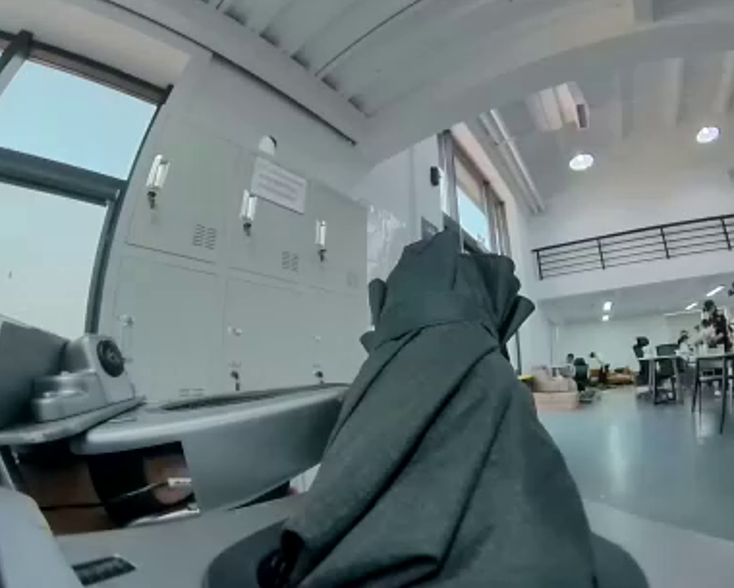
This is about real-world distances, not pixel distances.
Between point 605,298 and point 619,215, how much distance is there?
167.7 centimetres

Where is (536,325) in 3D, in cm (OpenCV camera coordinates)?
(336.1, 59.9, 518.6)

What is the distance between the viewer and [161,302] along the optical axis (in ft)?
2.295

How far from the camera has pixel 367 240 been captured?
1.310 meters

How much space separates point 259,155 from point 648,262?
6182 millimetres

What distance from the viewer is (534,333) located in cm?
502.7

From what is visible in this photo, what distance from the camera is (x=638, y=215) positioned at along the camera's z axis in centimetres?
391.5

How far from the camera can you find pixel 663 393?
268.5 cm

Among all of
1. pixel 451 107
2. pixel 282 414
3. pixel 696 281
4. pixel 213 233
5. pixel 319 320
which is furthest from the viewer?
pixel 696 281

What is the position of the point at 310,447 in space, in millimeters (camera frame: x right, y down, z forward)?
(-24, 58, 104)

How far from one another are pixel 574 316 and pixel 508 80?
5971 mm

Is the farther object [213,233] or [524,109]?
[524,109]

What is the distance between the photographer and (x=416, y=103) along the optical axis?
1.674 metres

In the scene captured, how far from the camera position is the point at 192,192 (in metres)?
0.798

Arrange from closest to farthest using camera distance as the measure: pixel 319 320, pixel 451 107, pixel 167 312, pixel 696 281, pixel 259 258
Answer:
pixel 167 312, pixel 259 258, pixel 319 320, pixel 451 107, pixel 696 281

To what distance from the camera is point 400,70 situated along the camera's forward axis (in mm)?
1575

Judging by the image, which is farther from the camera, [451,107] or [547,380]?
[547,380]

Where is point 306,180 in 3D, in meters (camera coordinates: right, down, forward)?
(-0.237, -0.427, 1.107)

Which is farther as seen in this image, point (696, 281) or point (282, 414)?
point (696, 281)

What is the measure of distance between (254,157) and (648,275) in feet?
20.184

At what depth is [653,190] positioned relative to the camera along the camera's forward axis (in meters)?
3.689

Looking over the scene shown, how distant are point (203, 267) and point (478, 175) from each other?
4997 millimetres

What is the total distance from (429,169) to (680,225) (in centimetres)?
496.7
